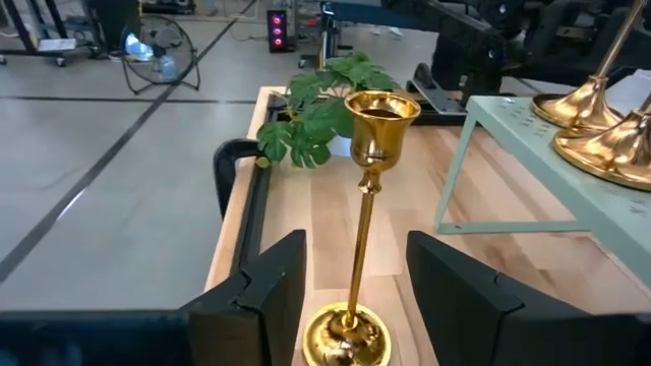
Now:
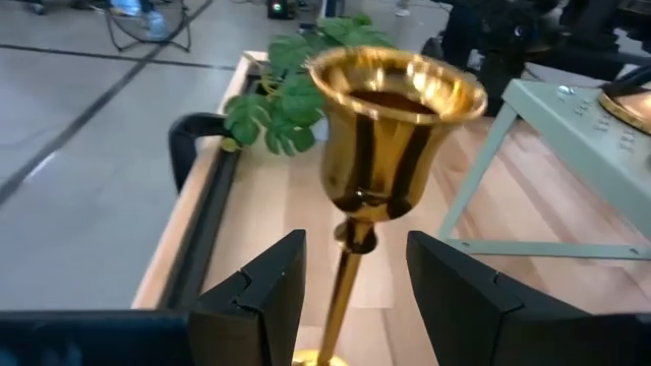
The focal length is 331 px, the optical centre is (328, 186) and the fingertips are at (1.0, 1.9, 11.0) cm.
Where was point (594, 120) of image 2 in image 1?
[524, 119]
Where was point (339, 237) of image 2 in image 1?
[360, 184]
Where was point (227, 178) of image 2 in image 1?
[264, 188]
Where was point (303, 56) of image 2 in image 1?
[317, 89]
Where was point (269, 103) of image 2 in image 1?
[292, 127]
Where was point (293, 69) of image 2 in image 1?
[309, 99]
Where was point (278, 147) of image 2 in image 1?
[301, 162]
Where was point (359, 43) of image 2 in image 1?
[360, 75]
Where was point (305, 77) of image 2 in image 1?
[320, 105]
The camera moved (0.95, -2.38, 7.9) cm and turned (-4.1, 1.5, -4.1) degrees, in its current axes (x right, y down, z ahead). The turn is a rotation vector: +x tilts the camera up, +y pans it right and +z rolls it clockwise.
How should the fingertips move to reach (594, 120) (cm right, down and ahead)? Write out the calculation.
Match in image 1: (524, 119)
Lens distortion: small
Corrected for the turn = (524, 119) rotated by (4.1, -1.5, 4.1) degrees = (521, 109)
Shift in x = 521 - 594 = -73 px
Pixels from centre = 521 - 328 = 193 px
Depth = (focal length * move right - pixels from centre * move ahead) / shift = (331 * 0.95 - 193 * 7.9) / (-73) = (314.45 - 1524.7) / (-73) = -1210.25 / (-73) = 16.6 cm
Right of the camera ~ 13.6 cm
Down from the camera ~ -3.4 cm
Offset = (right, down, depth) - fingertips = (13.6, -3.4, 16.6) - (1.0, 1.9, 11.0) = (12.6, -5.3, 5.6) cm
Is that point where the fingertips would close? no
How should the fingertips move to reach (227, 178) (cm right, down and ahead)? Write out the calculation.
Match in image 1: (264, 188)
Lens distortion: small
Corrected for the turn = (264, 188) rotated by (4.1, -1.5, 4.1) degrees = (256, 159)
Shift in x = 256 - 227 = 29 px
Pixels from centre = 256 - 328 = -72 px
Depth = (focal length * move right - pixels from centre * move ahead) / shift = (331 * 0.95 - (-72) * 7.9) / 29 = (314.45 - (-568.8)) / 29 = 883.25 / 29 = 30.5 cm
Right of the camera = (x - centre x) * depth / focal length = (227 - 328) * 30.5 / 331 = -9.3 cm
Down from the camera = (y - centre y) * depth / focal length = (178 - 186) * 30.5 / 331 = -0.7 cm
Offset = (right, down, depth) - fingertips = (-9.3, -0.7, 30.5) - (1.0, 1.9, 11.0) = (-10.3, -2.6, 19.5) cm
Is that point where the fingertips would close? no
